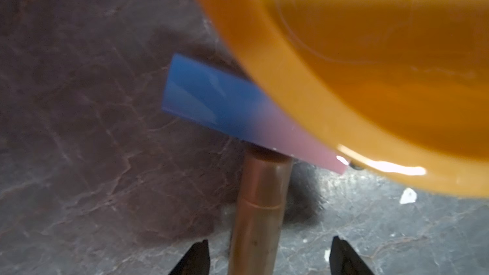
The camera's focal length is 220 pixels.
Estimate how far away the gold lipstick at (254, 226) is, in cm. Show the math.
Real span ≈ 1.9 cm
Opposite edges: (234, 223), (280, 231)
Span in the image = sqrt((280 - 234)^2 + (231 - 223)^2) = 47 px
Distance from the camera = focal length * real span / span in the image = 220 * 1.9 / 47 = 8.9 cm
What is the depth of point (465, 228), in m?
0.117
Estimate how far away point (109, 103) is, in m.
0.090
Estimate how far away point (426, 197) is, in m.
0.110
